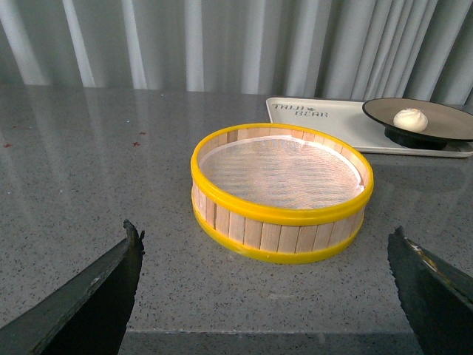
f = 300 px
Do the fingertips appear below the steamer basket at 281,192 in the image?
Yes.
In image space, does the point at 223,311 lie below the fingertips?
Yes.
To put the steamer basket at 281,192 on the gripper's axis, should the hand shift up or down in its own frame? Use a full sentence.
In the gripper's own frame, the vertical direction toward the steamer basket at 281,192 is down.
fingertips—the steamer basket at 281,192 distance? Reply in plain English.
Straight-line range from the fingertips to the steamer basket at 281,192: 10.6in.
